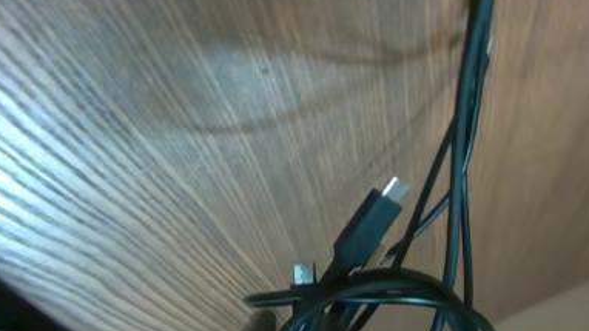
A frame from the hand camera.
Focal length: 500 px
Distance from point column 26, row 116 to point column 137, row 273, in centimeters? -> 12.6 cm
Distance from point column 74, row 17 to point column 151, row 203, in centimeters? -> 10.1 cm
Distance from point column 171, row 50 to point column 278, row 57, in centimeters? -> 3.9 cm
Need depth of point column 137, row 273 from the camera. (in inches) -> 10.6 in
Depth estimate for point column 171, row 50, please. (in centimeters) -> 16.7 cm
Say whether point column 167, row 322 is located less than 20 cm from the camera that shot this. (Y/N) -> N
